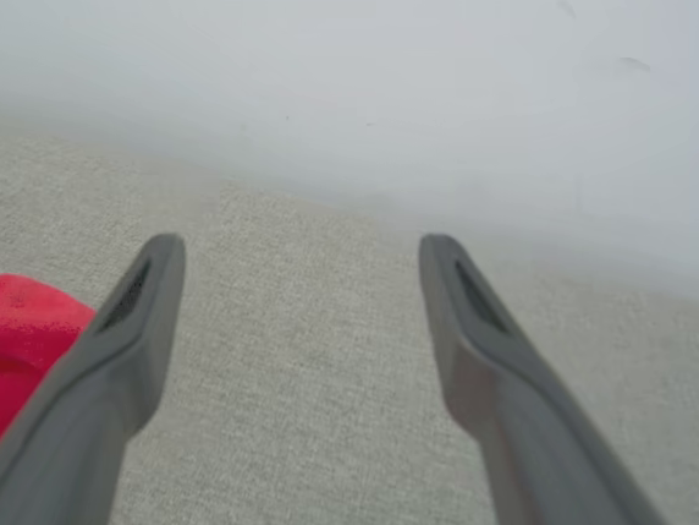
Q1. From the camera's point of view, how much farther is the point at column 301, row 497 than the point at column 600, row 488 (cm)?
A1. 15.0 centimeters

Q2. Tell me how far into the scene the point at column 81, row 214 sits, measured from the camera. [cm]
A2. 31.1 centimeters

Q3. Quick one: depth of the point at column 268, row 379 (cm)?
A3. 25.1 centimeters

Q4. What distance separates the point at column 62, row 53 from the camera (cm)?
A4. 49.8 centimeters

Q5. If I'm looking through this camera, how far away is the point at column 458, row 487 (cm)?
A5. 23.2 centimeters

Q6. What's the range from the camera to the point at column 268, row 121 (cm)?
A6. 49.7 centimeters

